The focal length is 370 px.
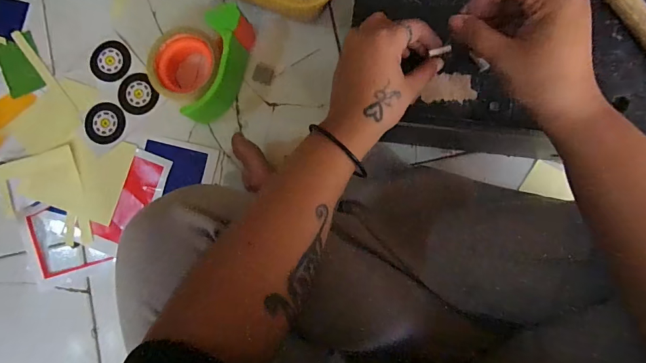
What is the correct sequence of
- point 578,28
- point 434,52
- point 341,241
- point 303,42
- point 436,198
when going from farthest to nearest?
point 303,42 > point 436,198 > point 341,241 > point 434,52 > point 578,28

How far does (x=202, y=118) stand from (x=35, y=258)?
29.7 cm

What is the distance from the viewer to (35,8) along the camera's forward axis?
53.6cm

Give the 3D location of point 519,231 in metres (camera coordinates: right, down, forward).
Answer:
(0.191, 0.049, 0.363)

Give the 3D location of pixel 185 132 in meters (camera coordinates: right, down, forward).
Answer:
(-0.188, -0.067, 0.509)

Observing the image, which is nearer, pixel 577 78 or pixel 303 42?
pixel 577 78

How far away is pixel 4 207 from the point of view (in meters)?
0.52

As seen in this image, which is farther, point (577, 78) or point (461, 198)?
point (461, 198)

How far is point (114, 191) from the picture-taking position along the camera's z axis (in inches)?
19.82

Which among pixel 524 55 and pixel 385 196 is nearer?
pixel 524 55

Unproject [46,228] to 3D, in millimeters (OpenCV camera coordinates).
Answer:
(-376, 64, 505)

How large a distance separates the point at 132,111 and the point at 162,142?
0.204 feet

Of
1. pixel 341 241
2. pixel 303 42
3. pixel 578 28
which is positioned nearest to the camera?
pixel 578 28

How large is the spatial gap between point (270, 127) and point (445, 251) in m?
0.28

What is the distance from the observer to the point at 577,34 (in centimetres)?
23.8

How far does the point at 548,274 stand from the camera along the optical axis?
32.7 centimetres

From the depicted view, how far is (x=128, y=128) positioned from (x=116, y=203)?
0.10 metres

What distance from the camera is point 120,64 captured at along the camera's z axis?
52.2cm

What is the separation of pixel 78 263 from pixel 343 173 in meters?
0.42

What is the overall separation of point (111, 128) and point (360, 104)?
0.40 meters

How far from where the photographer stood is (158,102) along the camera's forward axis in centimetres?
51.0

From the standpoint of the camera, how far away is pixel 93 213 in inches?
19.89

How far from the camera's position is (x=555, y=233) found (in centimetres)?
34.4
